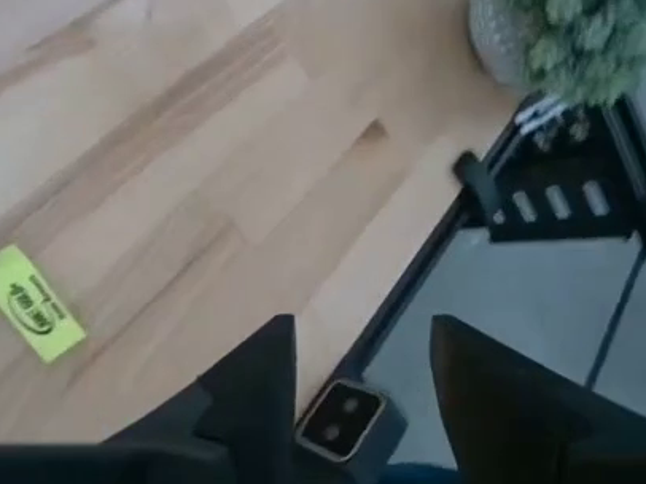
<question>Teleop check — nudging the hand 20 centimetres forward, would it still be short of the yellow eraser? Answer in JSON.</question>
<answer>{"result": false}</answer>
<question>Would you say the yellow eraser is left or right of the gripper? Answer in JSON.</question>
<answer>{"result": "left"}</answer>
